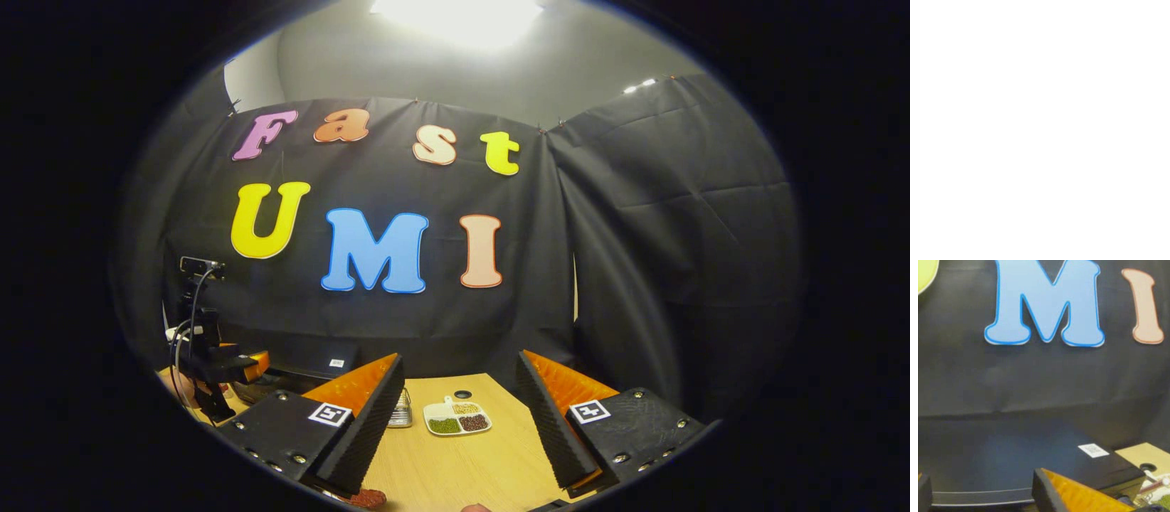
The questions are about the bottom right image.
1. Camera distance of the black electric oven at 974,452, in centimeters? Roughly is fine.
28 cm
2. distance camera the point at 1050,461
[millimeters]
271 mm
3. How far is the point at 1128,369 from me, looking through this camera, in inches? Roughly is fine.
28 in
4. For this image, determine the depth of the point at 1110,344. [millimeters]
673 mm
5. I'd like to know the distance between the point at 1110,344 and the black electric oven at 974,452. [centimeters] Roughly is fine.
56 cm
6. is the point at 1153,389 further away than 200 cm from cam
No
